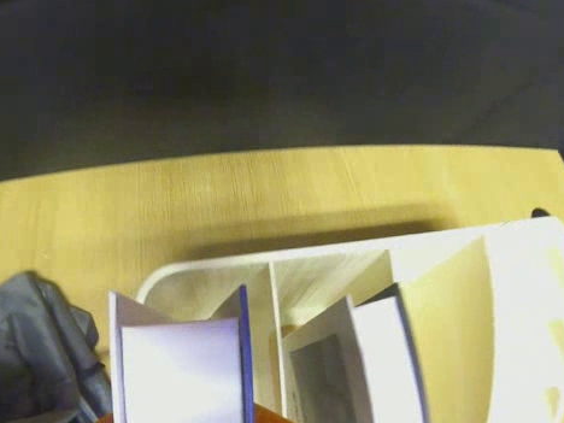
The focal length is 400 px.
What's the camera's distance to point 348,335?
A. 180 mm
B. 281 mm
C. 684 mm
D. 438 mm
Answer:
A.
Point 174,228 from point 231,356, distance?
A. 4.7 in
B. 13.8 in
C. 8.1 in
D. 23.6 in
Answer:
B.
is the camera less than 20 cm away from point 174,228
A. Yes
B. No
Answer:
B.
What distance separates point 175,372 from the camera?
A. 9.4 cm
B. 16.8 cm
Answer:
A.
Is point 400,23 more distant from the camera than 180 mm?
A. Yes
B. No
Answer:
A.
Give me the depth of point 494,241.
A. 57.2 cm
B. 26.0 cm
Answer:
B.
